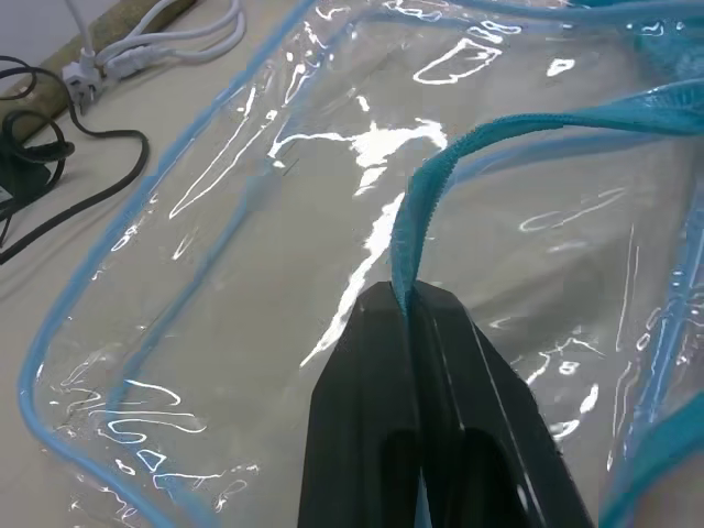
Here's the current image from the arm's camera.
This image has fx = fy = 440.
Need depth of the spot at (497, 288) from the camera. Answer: approx. 12.1 cm
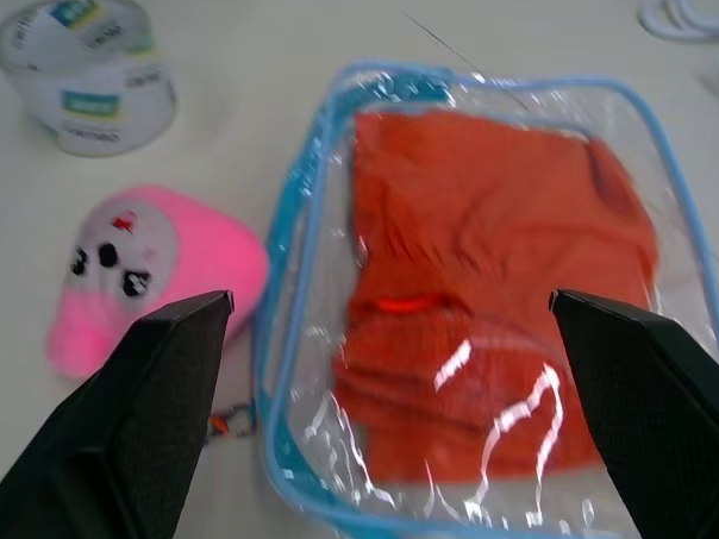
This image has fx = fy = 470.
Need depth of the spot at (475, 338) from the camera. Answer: approx. 20.3 cm
